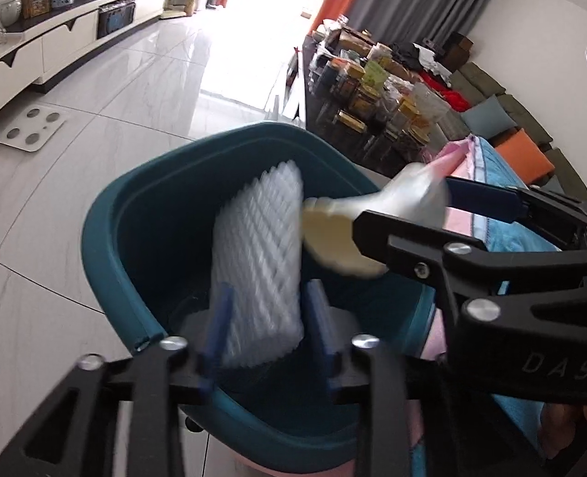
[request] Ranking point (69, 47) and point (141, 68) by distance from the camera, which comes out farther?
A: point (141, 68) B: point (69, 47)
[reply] A: point (141, 68)
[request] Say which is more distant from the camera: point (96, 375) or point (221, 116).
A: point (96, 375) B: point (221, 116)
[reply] B: point (221, 116)
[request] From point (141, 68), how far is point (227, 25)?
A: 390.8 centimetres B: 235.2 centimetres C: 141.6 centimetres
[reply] C: 141.6 centimetres
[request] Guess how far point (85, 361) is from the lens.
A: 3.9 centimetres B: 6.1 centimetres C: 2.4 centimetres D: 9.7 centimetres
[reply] B: 6.1 centimetres
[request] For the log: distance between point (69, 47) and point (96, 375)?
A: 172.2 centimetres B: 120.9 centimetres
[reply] A: 172.2 centimetres
